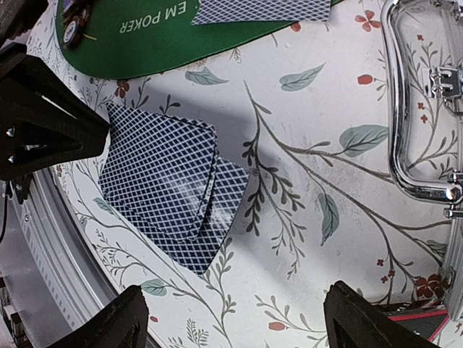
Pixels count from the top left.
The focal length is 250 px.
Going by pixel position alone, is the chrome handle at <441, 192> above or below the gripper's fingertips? above
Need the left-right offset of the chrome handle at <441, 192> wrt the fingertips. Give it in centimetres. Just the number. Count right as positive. +8.3
